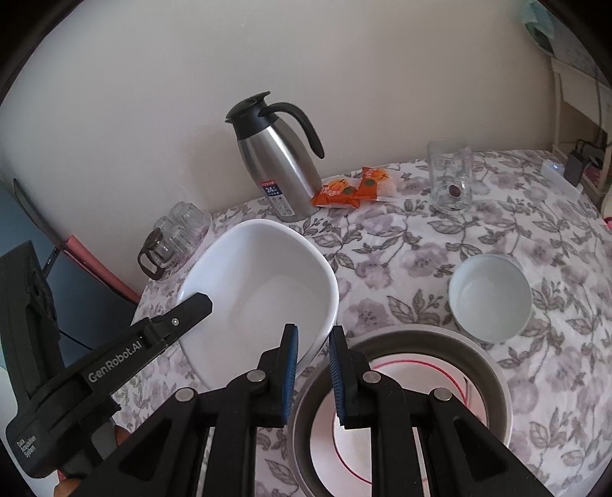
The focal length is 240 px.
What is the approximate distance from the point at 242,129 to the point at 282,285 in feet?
1.092

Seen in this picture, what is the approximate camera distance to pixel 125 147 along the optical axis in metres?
0.501

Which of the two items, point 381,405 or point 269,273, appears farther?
point 269,273

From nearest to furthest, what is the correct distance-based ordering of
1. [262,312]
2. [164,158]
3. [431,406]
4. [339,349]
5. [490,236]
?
1. [431,406]
2. [339,349]
3. [262,312]
4. [490,236]
5. [164,158]

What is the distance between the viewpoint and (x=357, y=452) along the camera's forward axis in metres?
0.184

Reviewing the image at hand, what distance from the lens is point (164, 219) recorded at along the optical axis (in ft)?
2.140

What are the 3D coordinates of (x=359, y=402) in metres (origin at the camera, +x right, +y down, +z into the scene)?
(0.017, 0.046, 0.070)

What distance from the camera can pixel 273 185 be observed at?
43.0 cm

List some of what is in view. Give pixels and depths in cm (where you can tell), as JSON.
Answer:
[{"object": "steel thermos jug", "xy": [281, 164], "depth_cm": 40.7}, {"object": "clear glass", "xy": [451, 180]}, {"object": "small white bowl", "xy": [490, 297], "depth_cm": 23.4}, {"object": "metal basin", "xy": [493, 379], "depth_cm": 15.9}]

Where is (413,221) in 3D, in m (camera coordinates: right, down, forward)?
(0.178, -0.082, 0.371)

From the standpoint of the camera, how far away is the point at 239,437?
0.162 feet

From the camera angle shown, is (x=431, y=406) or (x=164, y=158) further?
(x=164, y=158)

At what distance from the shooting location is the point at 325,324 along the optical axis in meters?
0.115

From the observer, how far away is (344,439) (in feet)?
0.633

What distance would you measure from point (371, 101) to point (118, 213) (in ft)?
3.336

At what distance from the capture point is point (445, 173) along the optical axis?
29.9cm

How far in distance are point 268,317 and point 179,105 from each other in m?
0.598

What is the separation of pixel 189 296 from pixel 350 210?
1.215 feet
